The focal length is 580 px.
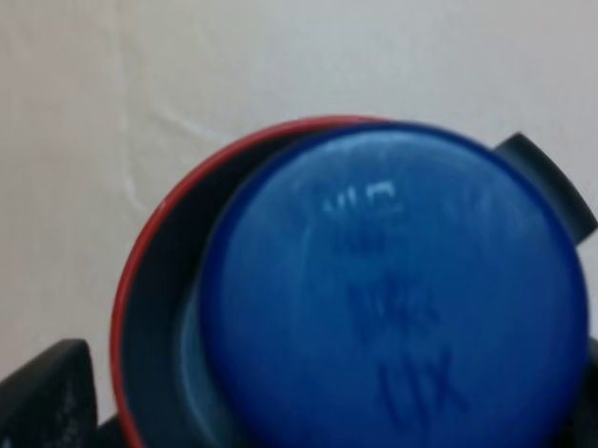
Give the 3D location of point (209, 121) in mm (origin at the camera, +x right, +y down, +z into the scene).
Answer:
(-38, -44, 250)

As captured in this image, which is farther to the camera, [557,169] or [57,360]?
[557,169]

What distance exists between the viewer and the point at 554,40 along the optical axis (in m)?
0.263

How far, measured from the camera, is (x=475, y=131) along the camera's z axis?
25.2 cm

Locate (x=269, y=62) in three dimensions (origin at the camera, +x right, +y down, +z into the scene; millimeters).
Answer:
(-13, -71, 257)

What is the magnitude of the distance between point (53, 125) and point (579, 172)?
22.3 cm

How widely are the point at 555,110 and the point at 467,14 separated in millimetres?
58

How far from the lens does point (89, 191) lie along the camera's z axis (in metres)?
0.243

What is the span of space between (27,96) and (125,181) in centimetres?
5.7

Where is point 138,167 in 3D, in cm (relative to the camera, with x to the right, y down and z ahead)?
(-6.7, -2.4, 24.5)

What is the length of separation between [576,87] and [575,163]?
0.035 metres

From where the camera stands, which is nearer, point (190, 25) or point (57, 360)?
point (57, 360)

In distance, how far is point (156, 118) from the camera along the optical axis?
250mm

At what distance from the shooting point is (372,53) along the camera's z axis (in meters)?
0.259

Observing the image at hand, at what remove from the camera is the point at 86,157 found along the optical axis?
24.6 centimetres

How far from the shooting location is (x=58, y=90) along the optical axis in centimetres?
25.2

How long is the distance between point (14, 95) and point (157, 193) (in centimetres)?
7.6

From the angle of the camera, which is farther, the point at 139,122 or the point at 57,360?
the point at 139,122

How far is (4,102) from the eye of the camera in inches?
9.86

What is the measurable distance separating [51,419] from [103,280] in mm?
148

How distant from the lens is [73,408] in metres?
0.101
